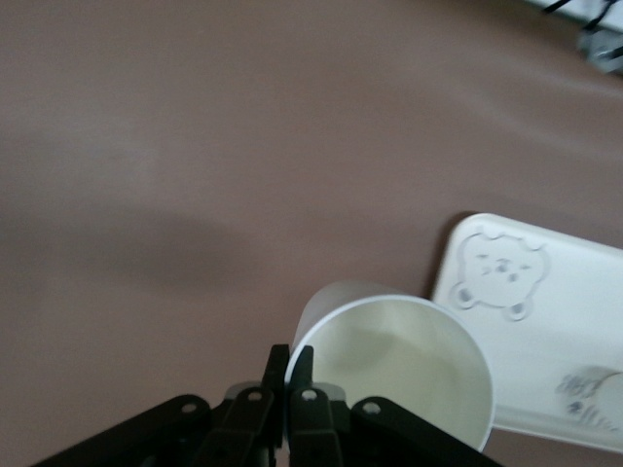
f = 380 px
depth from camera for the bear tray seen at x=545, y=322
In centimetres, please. 41.1
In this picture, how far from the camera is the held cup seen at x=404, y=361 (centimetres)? 20.9
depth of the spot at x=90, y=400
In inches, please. 14.8
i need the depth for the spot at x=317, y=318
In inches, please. 6.0
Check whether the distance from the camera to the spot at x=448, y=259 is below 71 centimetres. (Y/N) Y
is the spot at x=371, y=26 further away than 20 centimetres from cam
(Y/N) Y
